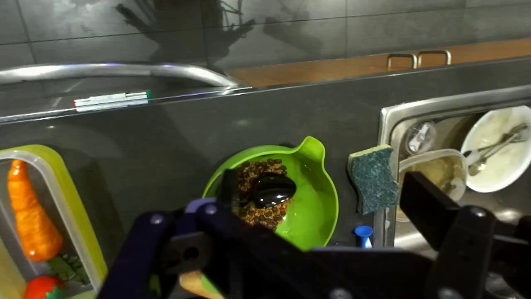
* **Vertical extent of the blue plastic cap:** 16 mm
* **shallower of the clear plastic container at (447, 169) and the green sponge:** the green sponge
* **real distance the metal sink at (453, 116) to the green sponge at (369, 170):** 309 mm
